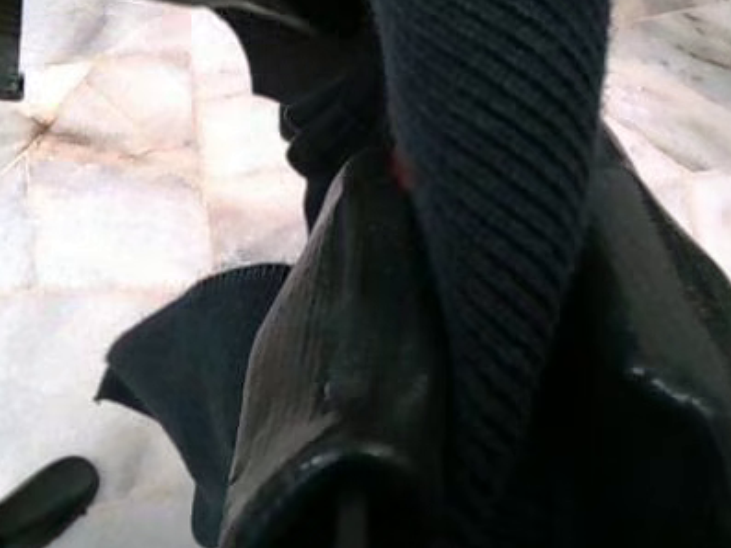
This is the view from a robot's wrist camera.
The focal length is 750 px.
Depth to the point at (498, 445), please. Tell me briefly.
The estimated depth of the point at (498, 445) from the camera is 61 mm.
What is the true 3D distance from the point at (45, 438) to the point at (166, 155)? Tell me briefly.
The point at (45, 438) and the point at (166, 155) sit about 399 mm from each other.
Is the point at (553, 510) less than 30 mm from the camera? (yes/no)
No
